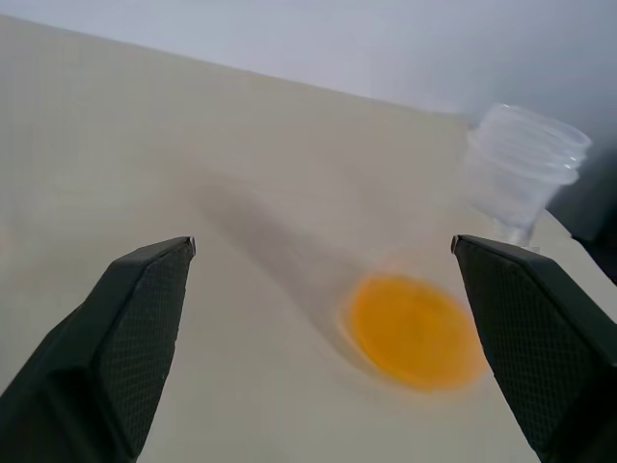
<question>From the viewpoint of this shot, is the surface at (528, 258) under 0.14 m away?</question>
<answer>yes</answer>
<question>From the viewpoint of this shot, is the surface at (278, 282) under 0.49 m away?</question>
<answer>yes</answer>
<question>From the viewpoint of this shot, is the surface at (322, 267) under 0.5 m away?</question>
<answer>yes</answer>
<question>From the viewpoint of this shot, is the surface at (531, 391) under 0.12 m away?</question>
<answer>yes</answer>
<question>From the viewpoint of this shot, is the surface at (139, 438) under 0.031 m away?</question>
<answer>no</answer>
